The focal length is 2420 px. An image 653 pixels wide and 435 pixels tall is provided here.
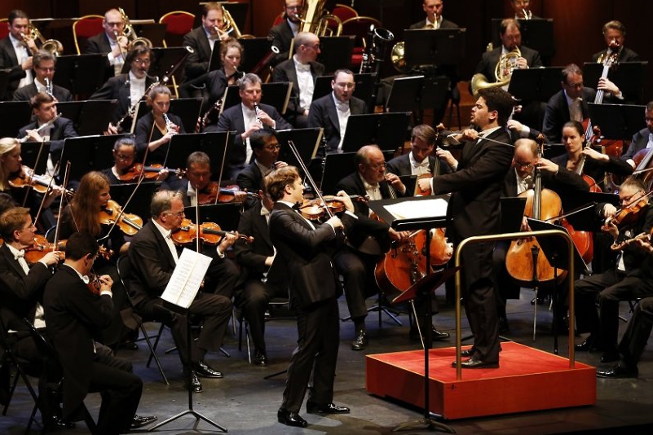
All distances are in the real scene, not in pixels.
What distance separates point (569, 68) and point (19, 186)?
214 inches

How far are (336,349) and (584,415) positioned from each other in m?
1.26

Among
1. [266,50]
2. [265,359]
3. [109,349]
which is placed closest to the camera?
[109,349]

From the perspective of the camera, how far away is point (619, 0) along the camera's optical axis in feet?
80.5

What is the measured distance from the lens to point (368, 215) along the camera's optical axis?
15.1 metres

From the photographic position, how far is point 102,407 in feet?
36.3

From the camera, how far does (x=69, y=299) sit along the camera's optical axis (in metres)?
10.6

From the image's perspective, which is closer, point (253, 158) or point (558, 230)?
point (558, 230)

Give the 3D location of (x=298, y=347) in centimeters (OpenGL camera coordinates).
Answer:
(-13, -63, -1178)

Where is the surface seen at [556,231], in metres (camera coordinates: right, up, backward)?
(1.15, -0.07, -12.09)

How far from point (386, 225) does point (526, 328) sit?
1650 mm

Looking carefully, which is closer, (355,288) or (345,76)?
(355,288)

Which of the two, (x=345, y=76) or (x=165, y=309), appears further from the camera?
(x=345, y=76)

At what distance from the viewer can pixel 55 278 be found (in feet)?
35.2

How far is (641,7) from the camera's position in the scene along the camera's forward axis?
955 inches

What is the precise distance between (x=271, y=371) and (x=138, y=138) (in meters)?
3.92

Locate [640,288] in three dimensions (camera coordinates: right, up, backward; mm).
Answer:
(1759, -400, -13569)

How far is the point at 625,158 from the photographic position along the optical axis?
55.4 ft

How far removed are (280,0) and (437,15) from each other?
436cm

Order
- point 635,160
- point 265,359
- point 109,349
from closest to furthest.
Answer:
1. point 109,349
2. point 265,359
3. point 635,160

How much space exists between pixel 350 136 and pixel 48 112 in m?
2.12

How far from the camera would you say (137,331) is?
47.0 ft

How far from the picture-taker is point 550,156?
682 inches
